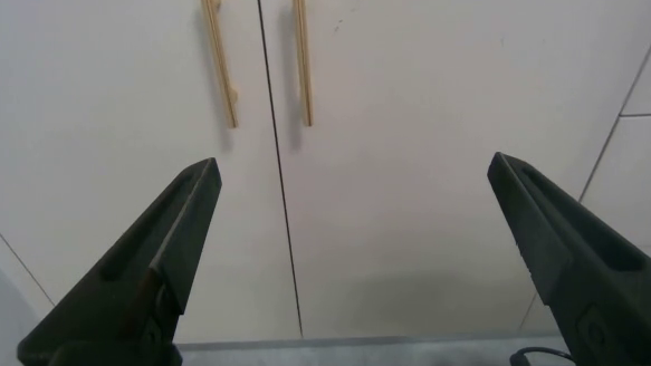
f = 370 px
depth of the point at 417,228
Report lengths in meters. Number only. 0.528
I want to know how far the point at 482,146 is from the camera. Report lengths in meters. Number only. 0.449
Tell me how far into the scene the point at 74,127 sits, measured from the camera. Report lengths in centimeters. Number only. 39.8
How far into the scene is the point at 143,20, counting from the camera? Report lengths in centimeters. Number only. 33.8
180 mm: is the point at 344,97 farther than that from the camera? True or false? True.
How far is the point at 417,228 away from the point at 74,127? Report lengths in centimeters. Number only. 44.7
